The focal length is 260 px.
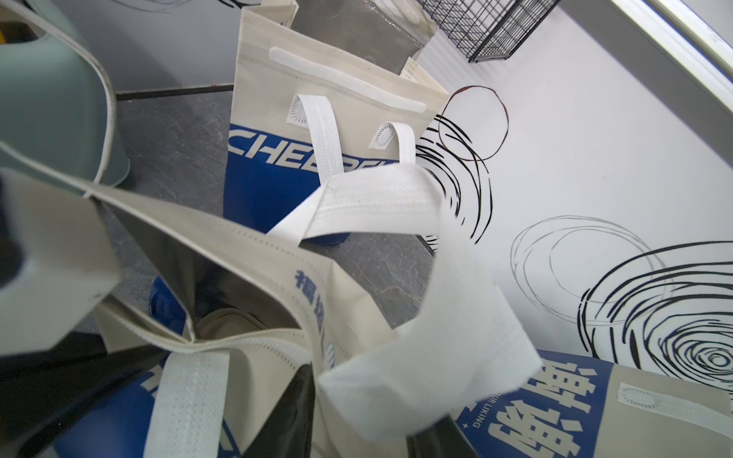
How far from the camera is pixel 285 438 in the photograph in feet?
0.20

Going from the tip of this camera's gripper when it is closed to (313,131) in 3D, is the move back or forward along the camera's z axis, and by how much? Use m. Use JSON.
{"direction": "forward", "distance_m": 0.109}

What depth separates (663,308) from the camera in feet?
1.27

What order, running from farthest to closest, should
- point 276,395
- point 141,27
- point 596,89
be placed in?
1. point 141,27
2. point 596,89
3. point 276,395

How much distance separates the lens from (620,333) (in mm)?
434

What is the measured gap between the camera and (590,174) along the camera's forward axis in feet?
1.25

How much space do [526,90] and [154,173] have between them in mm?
555

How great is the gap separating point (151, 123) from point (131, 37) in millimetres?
133

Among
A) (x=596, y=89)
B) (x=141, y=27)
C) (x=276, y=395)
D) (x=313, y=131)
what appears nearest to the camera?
(x=276, y=395)

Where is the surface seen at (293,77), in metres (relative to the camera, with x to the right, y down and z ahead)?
(-0.051, -0.109, 0.199)

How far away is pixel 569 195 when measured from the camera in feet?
1.33

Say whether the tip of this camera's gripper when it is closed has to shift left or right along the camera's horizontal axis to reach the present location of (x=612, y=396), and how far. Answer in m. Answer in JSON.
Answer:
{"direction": "right", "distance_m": 0.258}

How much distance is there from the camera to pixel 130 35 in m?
0.40

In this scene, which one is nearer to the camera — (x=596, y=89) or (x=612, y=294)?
(x=596, y=89)

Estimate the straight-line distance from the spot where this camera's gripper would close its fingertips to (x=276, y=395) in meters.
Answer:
0.04

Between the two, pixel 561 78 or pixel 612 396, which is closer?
pixel 612 396

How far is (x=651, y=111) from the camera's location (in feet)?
1.05

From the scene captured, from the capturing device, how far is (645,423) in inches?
9.07

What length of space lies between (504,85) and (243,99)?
0.39 metres

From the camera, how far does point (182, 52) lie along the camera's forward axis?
18.18 inches

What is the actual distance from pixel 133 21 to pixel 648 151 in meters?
0.75

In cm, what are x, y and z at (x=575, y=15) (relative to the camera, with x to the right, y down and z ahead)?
(27.5, -25.2, 32.5)

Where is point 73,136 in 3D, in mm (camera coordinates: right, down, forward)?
(-268, -81, 240)

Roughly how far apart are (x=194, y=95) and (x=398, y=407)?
55.5 cm

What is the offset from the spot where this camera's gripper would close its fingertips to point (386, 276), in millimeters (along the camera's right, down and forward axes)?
(49, 32, 369)

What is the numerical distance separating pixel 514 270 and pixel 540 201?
0.455 ft
